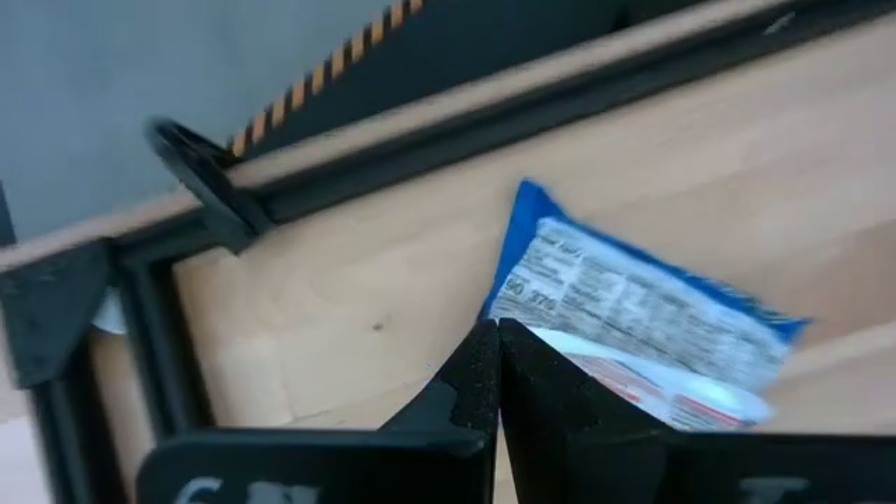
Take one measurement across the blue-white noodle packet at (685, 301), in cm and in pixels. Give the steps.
True size ≈ 13.7 cm
Edges: (502, 247), (798, 334)
Size in the image = √((798 − 502)² + (334 − 247)²) = 309 px
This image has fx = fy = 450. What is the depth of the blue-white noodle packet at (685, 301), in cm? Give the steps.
Depth = focal length × true size ÷ size in the image = 450 × 13.7 ÷ 309 = 20.0 cm
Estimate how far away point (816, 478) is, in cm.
3.5
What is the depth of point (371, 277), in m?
0.24
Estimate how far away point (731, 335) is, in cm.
19.4
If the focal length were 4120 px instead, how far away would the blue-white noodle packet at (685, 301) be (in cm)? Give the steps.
Depth = focal length × true size ÷ size in the image = 4120 × 13.7 ÷ 309 = 182.7 cm
